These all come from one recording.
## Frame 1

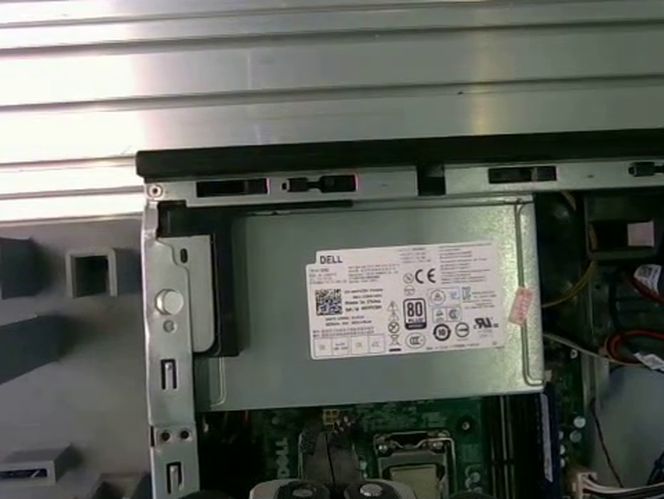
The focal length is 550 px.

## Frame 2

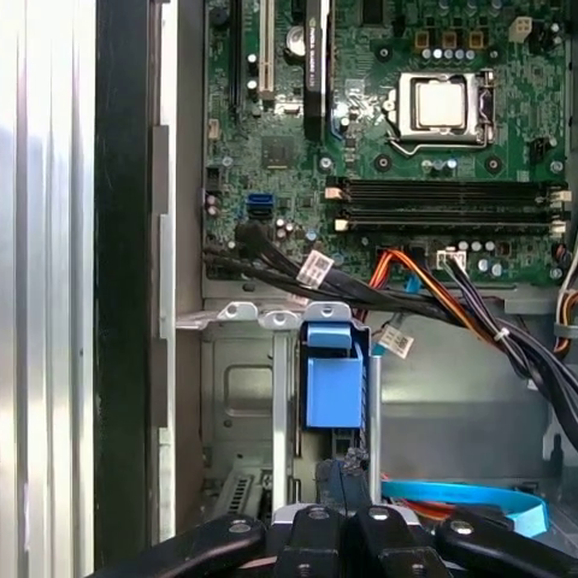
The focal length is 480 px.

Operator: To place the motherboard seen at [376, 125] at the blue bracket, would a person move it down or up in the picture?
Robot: down
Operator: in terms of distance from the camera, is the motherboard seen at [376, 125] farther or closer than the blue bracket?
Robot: farther
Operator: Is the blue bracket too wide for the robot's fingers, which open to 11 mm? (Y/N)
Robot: Y
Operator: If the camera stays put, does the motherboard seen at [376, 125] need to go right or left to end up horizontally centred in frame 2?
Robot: left
